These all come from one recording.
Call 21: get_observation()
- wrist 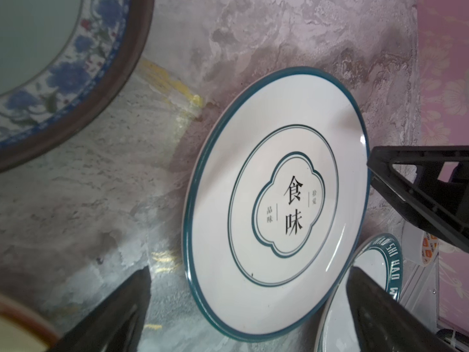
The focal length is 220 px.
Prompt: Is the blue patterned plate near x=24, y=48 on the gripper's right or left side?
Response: Left

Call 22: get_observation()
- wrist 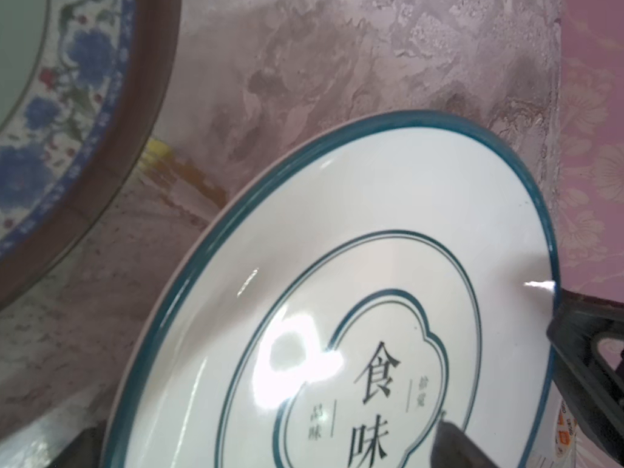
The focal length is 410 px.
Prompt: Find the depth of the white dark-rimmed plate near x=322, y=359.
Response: Roughly 5.4 inches

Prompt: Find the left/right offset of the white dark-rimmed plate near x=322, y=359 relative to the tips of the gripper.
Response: Right: 0.7 inches

